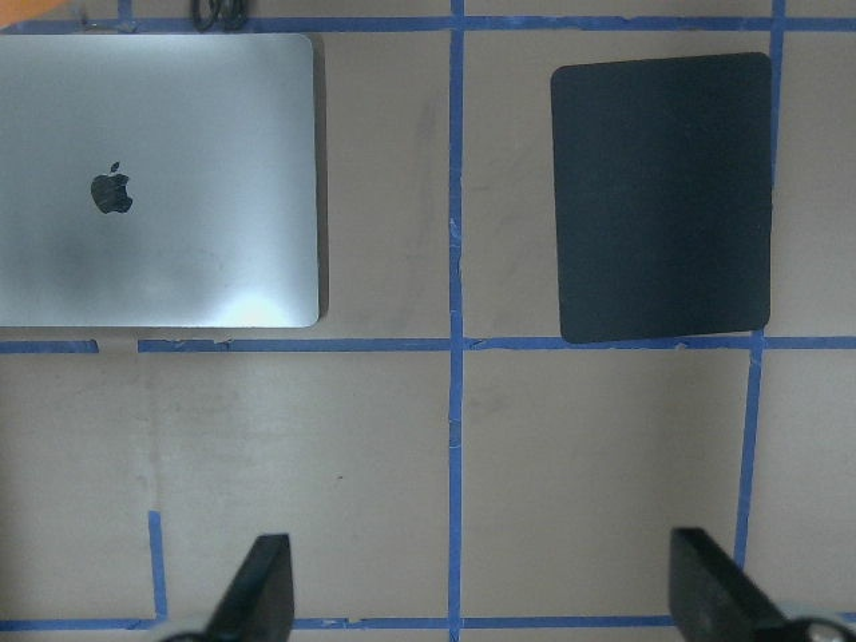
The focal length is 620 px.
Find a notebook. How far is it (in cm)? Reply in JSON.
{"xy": [158, 153], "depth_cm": 45.9}
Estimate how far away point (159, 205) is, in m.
0.47
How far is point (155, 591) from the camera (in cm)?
51.6
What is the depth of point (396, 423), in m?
0.50
